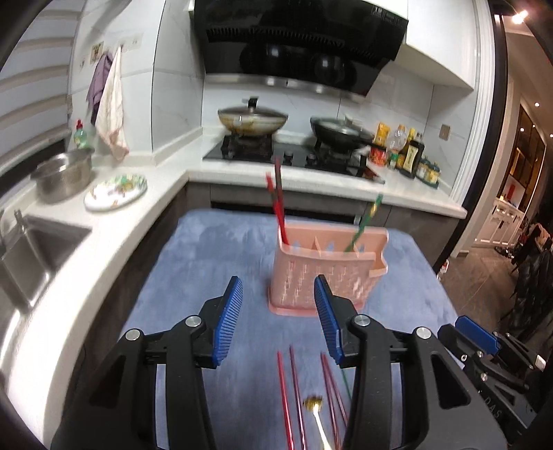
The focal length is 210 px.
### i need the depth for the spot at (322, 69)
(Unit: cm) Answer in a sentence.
The spot at (322, 69) lies at roughly 84.5 cm from the camera.

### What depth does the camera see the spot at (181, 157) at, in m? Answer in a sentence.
The distance from the camera to the spot at (181, 157) is 0.758 m.

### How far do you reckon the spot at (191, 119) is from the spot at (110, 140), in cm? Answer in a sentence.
Measured in 3D, the distance from the spot at (191, 119) to the spot at (110, 140) is 50.9 cm.

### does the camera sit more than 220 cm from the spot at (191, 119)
nope

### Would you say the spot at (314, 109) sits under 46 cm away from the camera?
nope

